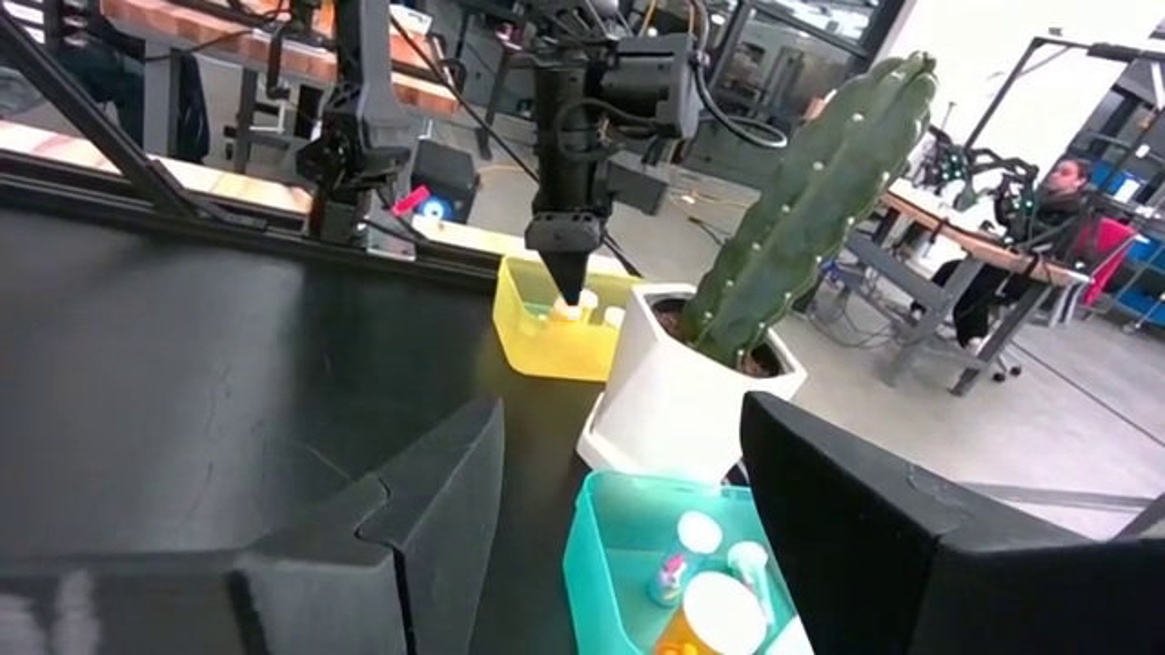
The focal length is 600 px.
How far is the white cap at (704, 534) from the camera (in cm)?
37.3
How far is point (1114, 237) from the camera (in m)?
2.837
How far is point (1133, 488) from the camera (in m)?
2.808
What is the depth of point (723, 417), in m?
0.410
